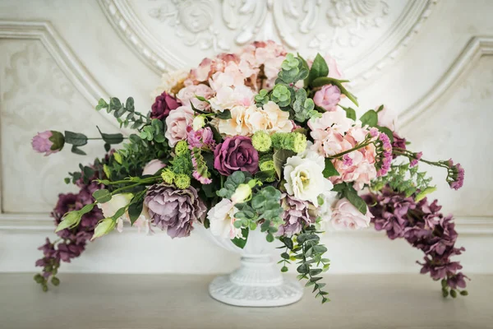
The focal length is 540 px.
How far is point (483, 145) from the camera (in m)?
1.200
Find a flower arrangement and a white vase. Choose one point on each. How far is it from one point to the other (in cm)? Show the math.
Flower arrangement: at (255, 166), depth ≈ 79.9 cm
White vase: at (255, 275), depth ≈ 100.0 cm
Gap across the image ≈ 20.2 cm
Depth gap = 100.0 - 79.9 = 20.1 cm
Straight-line distance = √(gap across the image² + depth gap²) = √(20.2² + 20.1²) = 28.5 cm
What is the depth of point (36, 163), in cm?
116.1
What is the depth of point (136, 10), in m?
1.152
